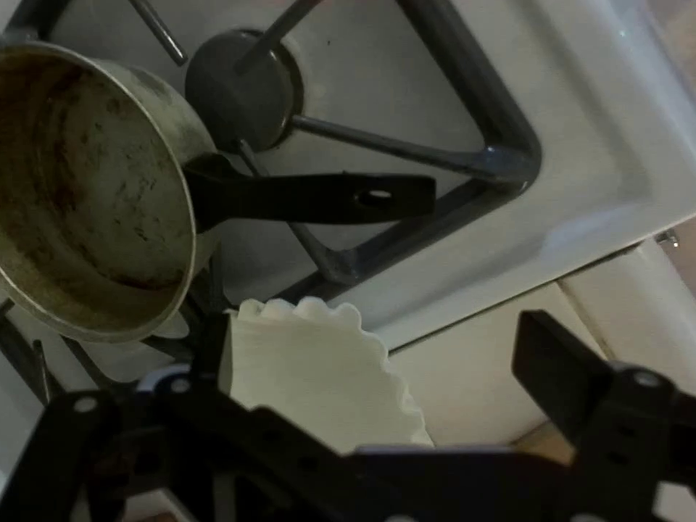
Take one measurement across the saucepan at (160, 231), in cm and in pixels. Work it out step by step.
True size ~ 13.0 cm
Edge pixels: (120, 341), (201, 123)
Size in pixels = sqrt((201 - 120)**2 + (341 - 123)**2) = 233 px
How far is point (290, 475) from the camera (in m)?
0.082
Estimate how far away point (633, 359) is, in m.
0.260
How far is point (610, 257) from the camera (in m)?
0.247
